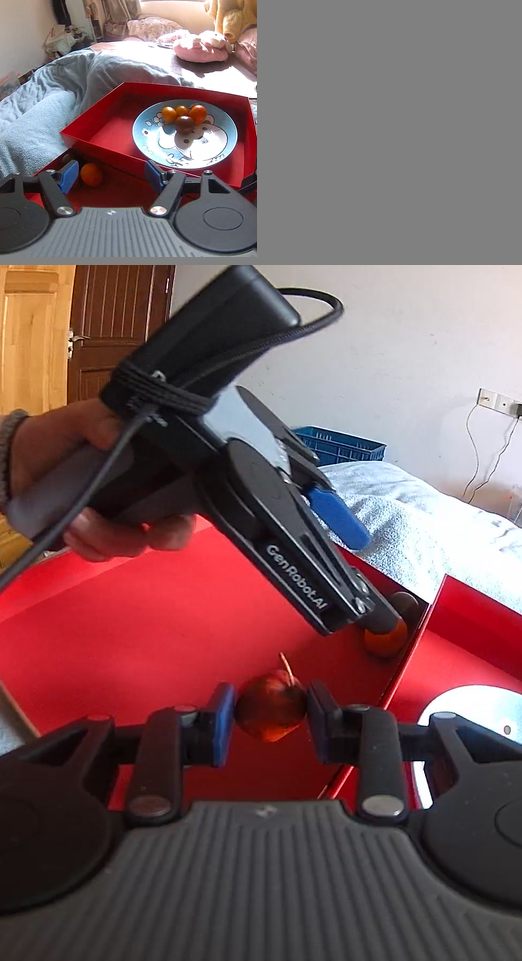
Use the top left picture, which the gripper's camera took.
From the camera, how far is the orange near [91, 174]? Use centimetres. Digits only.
23.3
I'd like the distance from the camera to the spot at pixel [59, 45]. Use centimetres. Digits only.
183.1
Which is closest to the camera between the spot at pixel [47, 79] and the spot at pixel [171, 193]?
spot at pixel [171, 193]
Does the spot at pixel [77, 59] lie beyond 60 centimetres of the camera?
Yes
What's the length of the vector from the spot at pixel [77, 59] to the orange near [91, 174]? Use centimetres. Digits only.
70.6
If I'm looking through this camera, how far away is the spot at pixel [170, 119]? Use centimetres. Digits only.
33.2
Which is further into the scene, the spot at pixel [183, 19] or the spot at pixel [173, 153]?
spot at pixel [183, 19]
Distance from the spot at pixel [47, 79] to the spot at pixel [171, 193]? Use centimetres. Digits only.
99.6
